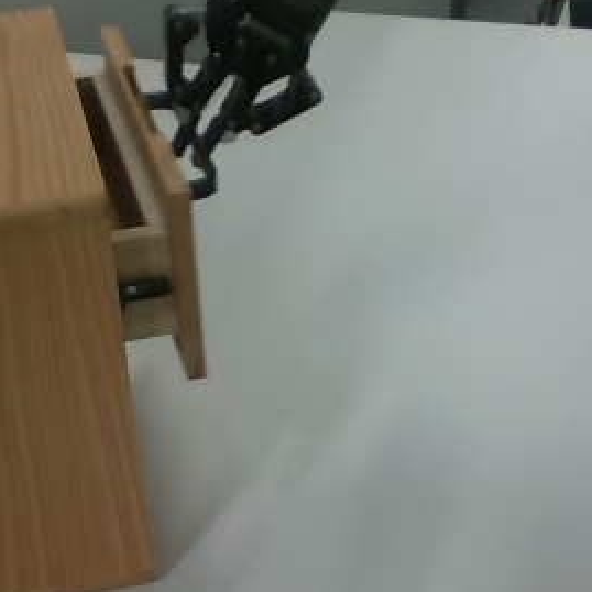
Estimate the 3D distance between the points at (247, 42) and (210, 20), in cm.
3.0
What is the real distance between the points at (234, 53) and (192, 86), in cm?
4.4
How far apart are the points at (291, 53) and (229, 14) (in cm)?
5.4
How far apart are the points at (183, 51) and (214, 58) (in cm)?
2.3
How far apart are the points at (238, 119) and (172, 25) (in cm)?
8.7
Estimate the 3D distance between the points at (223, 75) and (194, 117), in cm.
4.0
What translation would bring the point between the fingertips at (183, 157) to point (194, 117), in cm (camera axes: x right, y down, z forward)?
0.9, -2.4, -2.9
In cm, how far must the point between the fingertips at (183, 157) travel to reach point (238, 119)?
5.3
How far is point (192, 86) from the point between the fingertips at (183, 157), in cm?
5.8
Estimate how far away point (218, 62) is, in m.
0.953
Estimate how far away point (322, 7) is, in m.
0.923
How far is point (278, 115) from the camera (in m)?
0.986
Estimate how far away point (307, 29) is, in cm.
93.0
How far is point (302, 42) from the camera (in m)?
0.960
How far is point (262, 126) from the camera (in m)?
0.989
